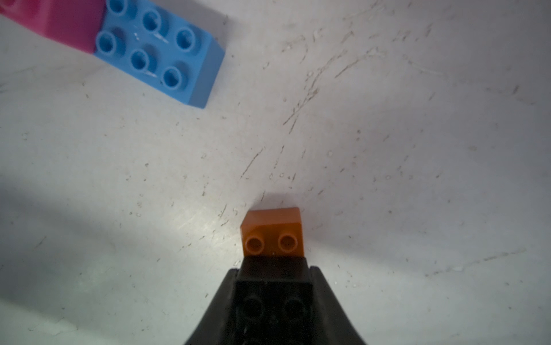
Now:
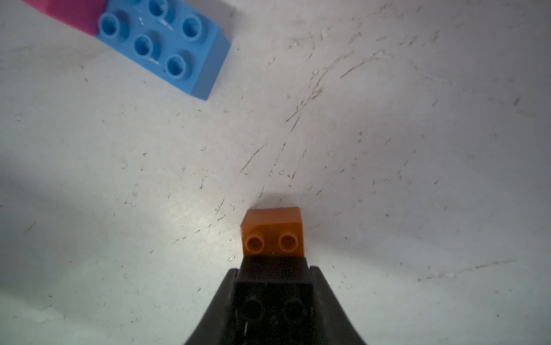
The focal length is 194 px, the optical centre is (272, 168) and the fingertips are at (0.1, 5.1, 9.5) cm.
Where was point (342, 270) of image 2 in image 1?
[348, 269]
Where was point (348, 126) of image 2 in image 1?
[346, 124]
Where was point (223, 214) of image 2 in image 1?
[227, 219]
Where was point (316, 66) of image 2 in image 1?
[310, 67]
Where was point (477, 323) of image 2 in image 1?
[489, 318]
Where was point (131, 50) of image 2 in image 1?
[128, 65]
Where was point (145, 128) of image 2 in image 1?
[146, 139]
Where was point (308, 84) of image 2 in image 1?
[303, 86]
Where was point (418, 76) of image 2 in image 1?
[413, 71]
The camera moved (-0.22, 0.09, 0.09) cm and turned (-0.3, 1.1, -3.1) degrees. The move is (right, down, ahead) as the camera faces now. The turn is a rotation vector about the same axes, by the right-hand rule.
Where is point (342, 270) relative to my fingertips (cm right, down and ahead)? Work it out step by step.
Match in image 1: (348, 269)
Lens distortion: small
Without the rotation = (348, 269) rotated by (0.3, -1.1, 3.1) degrees = (338, 271)
Parallax in x = 338 - 342 = -4 px, too small to triangulate
Estimated depth ≈ 12.0 cm
Right of the camera ≈ 4.4 cm
Down from the camera ≈ 5.9 cm
Offset = (right, down, depth) - fingertips = (4.4, 5.9, 12.0) - (0.1, 5.1, 9.5) = (4.3, 0.8, 2.5) cm
Between the fingers? no
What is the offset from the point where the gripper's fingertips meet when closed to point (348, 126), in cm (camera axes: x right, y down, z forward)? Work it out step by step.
Match in image 1: (346, 124)
Lens distortion: small
Without the rotation = (346, 124) rotated by (0.3, -1.1, 3.1) degrees = (344, 127)
Parallax in x = 344 - 348 = -4 px, too small to triangulate
Estimated depth ≈ 10.6 cm
Right of the camera = (x - centre x) × depth / focal length = (348 - 272) × 10.6 / 194 = 4.2 cm
Down from the camera = (y - centre y) × depth / focal length = (126 - 168) × 10.6 / 194 = -2.3 cm
Offset = (right, down, depth) - fingertips = (4.2, -2.3, 10.6) - (0.1, 5.1, 9.5) = (4.1, -7.4, 1.1) cm
Between the fingers? no
